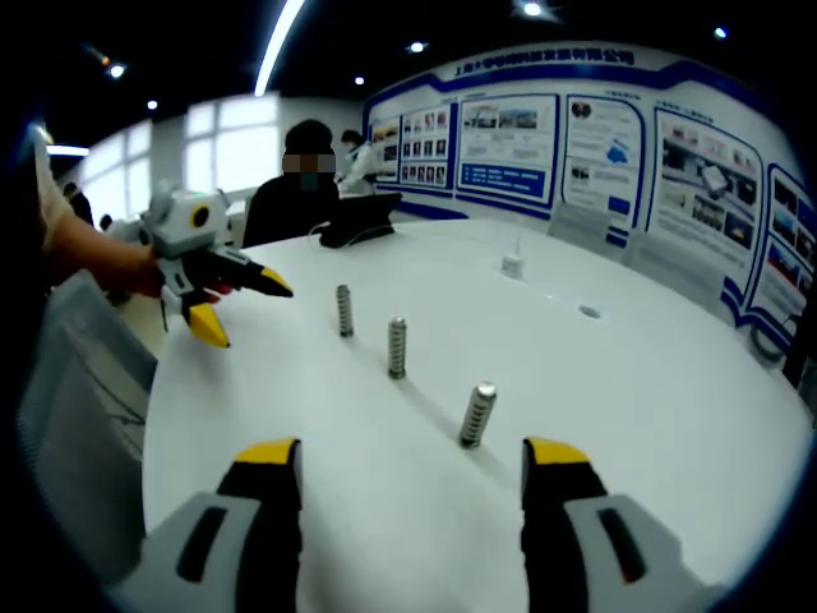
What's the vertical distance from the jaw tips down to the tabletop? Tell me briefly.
The tips are 5.3 centimetres up.

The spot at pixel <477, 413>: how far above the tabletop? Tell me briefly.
Its height is 3.8 centimetres.

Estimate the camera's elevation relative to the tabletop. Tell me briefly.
The camera is at 16.9 centimetres.

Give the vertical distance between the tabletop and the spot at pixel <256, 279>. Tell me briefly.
It's 7.0 centimetres up.

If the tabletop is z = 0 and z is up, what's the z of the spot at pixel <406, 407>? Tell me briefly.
Its height is 0.0 centimetres.

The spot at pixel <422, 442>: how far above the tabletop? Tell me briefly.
It's 0.0 centimetres up.

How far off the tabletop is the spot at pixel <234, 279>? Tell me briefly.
Its height is 7.2 centimetres.

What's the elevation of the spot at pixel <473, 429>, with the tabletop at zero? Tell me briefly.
It's 2.1 centimetres up.

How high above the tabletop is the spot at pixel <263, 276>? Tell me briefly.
Its height is 7.3 centimetres.

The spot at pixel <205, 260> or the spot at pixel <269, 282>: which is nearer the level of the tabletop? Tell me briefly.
It's the spot at pixel <269, 282>.

